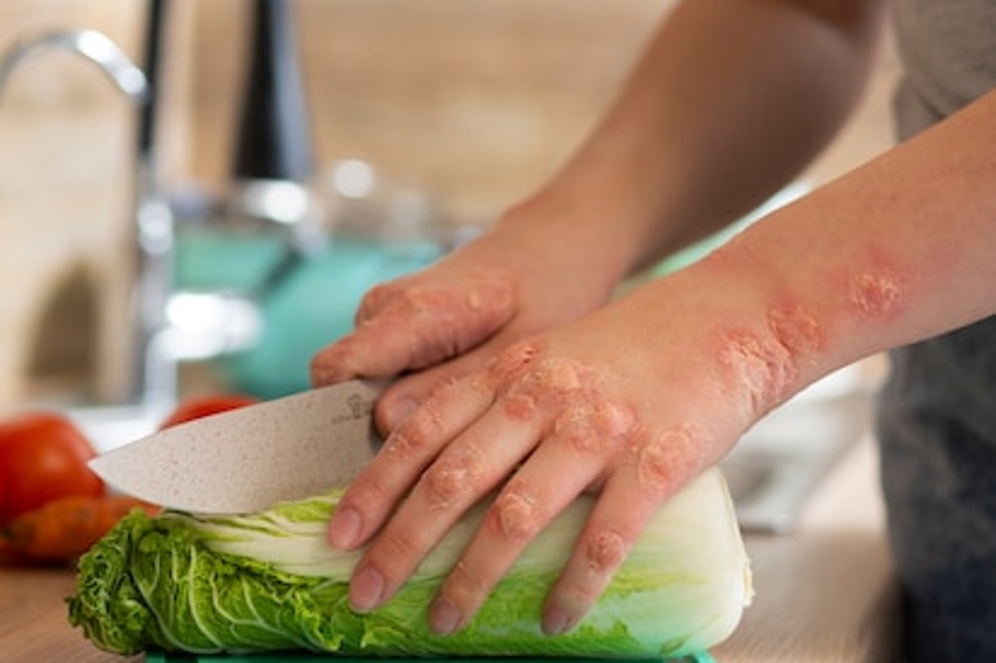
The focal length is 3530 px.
length the napa cabbage please -> 0.29 m.
How wide is the knife from the gripper's point of view? -> 0.04 m.
Could you tell me how far apart the napa cabbage located at [315, 610] and the knife located at [252, 453] really are? -> 0.09 m.
